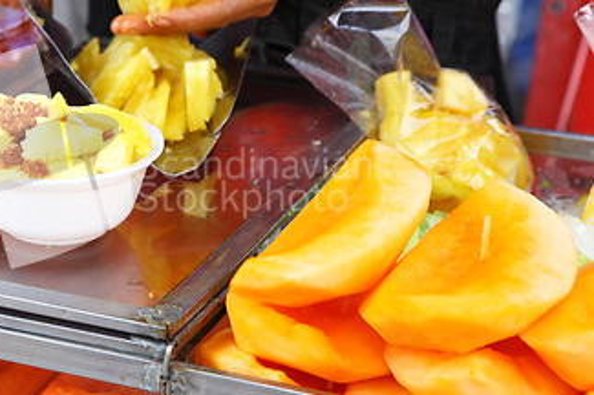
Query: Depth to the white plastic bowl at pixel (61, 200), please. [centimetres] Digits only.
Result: 104.2
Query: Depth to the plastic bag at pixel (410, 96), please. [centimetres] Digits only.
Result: 128.1
